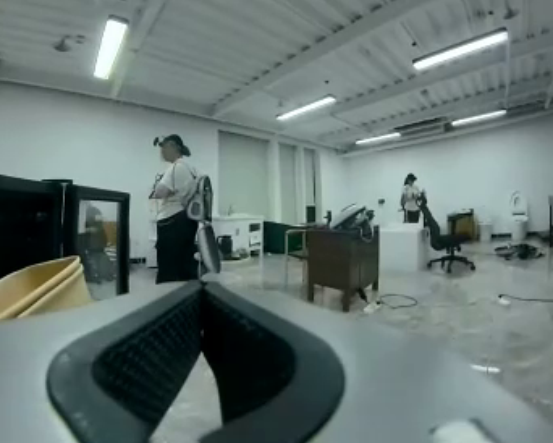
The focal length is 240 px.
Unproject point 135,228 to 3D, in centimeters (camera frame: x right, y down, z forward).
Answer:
(-210.5, 18.9, 331.9)

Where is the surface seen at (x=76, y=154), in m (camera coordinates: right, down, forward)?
(-2.807, -0.851, 2.608)

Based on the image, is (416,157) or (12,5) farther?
(416,157)

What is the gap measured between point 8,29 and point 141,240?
134.54 inches

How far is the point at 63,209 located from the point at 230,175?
4.110 meters

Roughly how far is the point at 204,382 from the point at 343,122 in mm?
5097

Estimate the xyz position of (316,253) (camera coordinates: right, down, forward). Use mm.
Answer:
(394, 314, 2541)

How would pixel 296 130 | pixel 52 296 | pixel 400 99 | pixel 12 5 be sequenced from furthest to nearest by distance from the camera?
pixel 296 130
pixel 400 99
pixel 12 5
pixel 52 296

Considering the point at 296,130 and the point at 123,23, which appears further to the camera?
the point at 296,130

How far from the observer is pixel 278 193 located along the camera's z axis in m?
5.138

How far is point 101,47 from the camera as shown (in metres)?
1.477

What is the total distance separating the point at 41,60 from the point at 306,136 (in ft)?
16.917

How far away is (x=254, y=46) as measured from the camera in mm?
2376

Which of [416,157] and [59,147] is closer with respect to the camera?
[59,147]

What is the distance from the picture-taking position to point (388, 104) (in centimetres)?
422.7

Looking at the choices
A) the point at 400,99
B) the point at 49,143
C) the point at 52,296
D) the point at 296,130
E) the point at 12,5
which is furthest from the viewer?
the point at 296,130

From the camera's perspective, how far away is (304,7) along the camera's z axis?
5.967 feet

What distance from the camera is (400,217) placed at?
214.40 inches

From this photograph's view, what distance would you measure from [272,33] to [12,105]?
3.710 meters

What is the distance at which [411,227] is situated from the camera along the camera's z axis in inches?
154.85

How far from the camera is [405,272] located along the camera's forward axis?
3502mm

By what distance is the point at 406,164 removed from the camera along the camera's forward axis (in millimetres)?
5249

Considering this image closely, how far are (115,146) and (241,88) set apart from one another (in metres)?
2.204
